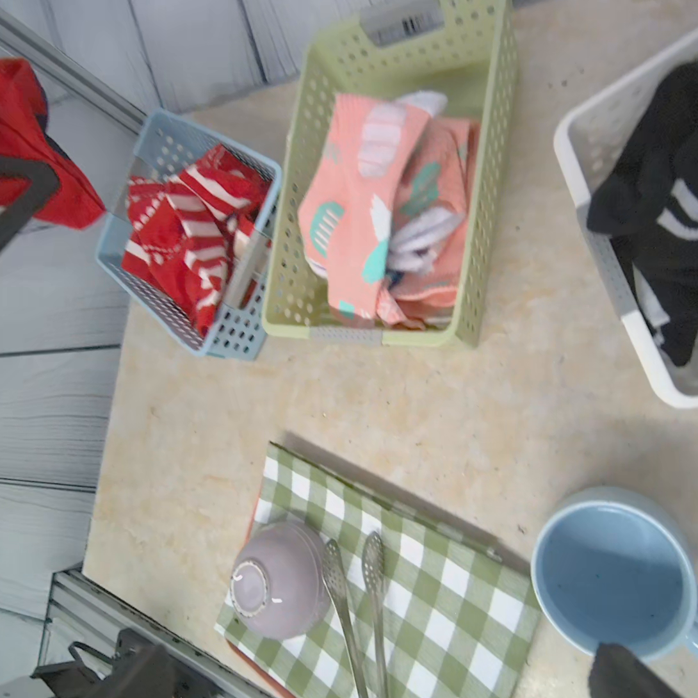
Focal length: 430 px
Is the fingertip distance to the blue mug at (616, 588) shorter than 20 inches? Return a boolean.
True
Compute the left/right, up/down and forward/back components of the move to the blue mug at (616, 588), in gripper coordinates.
Right by 6.8 inches / down by 6.6 inches / forward by 6.8 inches
